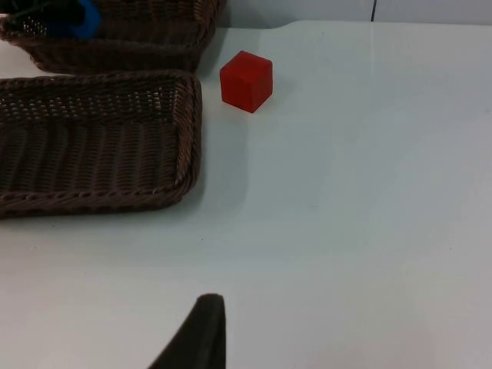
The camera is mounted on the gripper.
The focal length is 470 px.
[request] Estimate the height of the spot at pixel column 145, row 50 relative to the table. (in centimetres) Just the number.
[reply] 6.4
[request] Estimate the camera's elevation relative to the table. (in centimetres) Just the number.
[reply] 38.4
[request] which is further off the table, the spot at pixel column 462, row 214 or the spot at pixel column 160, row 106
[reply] spot at pixel column 160, row 106
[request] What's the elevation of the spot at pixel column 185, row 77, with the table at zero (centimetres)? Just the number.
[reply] 6.5
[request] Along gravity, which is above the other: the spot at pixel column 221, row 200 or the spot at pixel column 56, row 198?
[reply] spot at pixel column 56, row 198
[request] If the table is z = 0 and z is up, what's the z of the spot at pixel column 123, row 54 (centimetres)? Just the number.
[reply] 5.5
